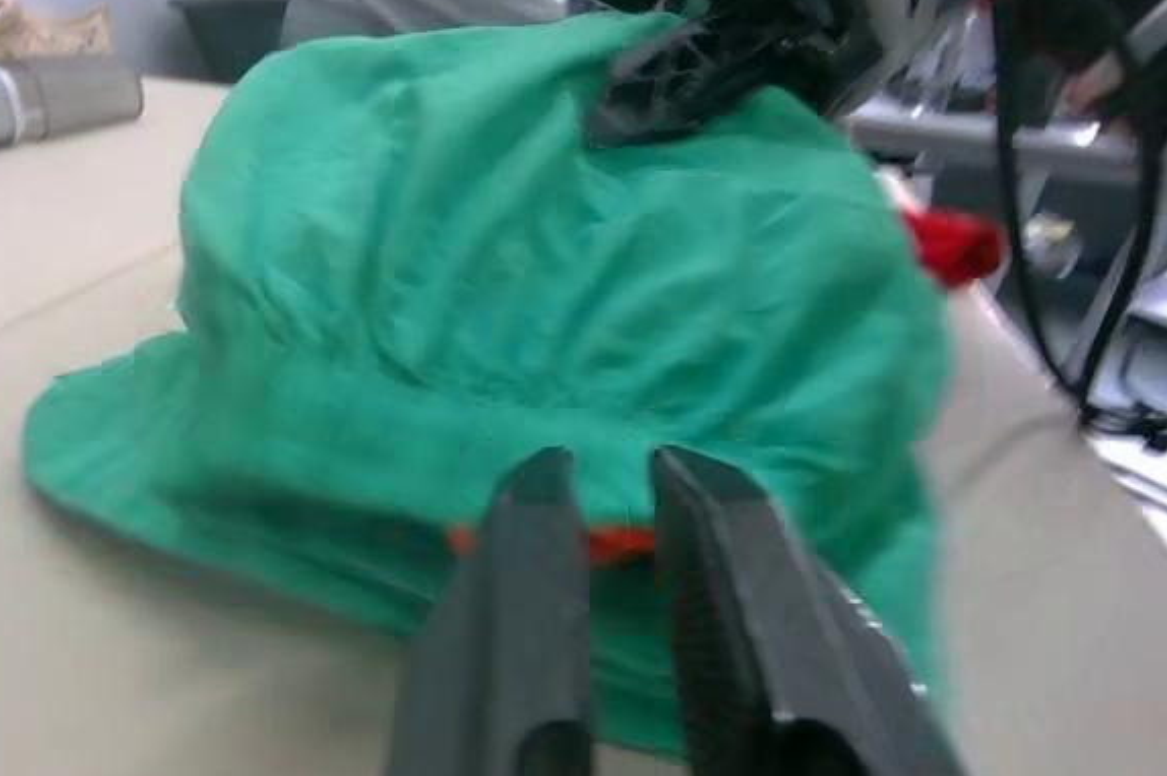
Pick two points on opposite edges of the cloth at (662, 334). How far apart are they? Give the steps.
Actual size ~ 15.8 cm
Edges: (181, 296), (947, 358)
Size in the image = sqrt((947 - 181)**2 + (358 - 296)**2) = 769 px
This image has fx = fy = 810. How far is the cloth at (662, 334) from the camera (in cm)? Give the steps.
Depth = focal length * actual size / size in the image = 810 * 15.8 / 769 = 16.6 cm
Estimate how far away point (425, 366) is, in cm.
14.6
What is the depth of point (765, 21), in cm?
22.3
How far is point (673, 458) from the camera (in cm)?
9.0
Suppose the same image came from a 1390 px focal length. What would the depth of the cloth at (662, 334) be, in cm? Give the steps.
Depth = focal length * actual size / size in the image = 1390 * 15.8 / 769 = 28.6 cm
